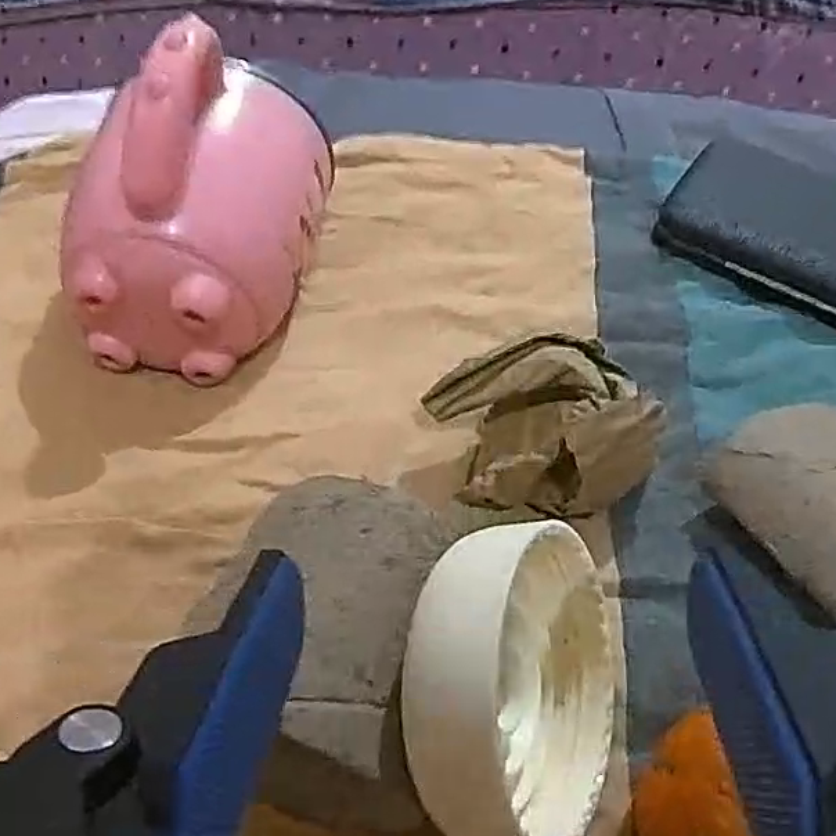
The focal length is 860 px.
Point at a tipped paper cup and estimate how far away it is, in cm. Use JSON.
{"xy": [438, 667], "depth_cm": 12.1}
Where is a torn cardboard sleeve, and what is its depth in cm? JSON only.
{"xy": [832, 515], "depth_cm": 18.2}
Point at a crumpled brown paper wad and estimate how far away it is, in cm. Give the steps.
Position in the image: (555, 422)
Opposite edges: (467, 462), (646, 391)
Apparent size = sqrt((646 - 467)^2 + (462 - 391)^2) = 193 px
Actual size ≈ 4.6 cm
Depth = focal length * actual size / apparent size = 860 * 4.6 / 193 = 20.5 cm
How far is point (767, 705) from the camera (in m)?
0.082
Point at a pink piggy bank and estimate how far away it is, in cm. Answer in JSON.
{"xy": [195, 242], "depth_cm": 20.5}
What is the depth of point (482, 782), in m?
0.115
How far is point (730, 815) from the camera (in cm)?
12.8
